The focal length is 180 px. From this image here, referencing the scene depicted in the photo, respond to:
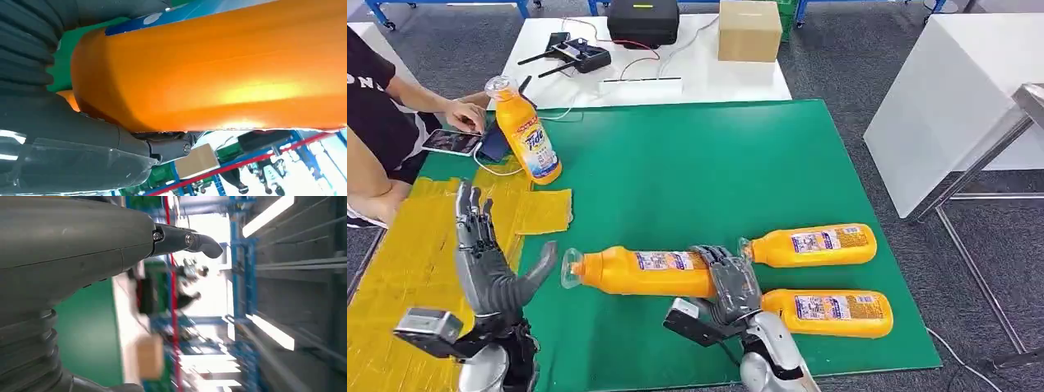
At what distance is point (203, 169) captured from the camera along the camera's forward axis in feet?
2.91

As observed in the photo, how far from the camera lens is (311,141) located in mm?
1875

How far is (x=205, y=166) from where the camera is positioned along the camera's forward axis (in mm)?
890
